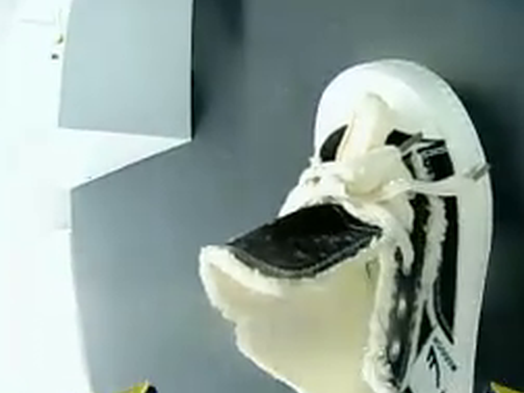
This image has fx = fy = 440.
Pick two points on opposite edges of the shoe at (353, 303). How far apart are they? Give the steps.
Real size ≈ 15.4 cm
Opposite edges: (273, 375), (490, 183)
Apparent size = √((490 - 273)² + (375 - 183)²) = 290 px
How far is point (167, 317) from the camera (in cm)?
46.4
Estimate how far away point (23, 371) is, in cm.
122.6
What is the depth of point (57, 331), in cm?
134.7
